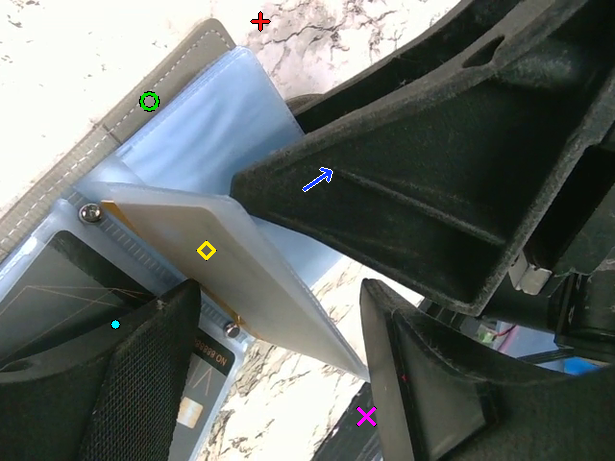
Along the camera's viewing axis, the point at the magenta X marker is 26.4 cm out.
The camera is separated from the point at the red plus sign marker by 16.5 cm.
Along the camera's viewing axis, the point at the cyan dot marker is 9.7 cm out.
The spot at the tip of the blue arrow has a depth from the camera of 12.0 cm.
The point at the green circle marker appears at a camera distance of 13.6 cm.
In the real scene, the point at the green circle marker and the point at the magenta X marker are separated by 22.4 cm, point to point.
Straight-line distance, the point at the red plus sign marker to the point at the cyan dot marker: 12.8 cm.
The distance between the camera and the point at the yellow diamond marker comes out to 11.4 cm.
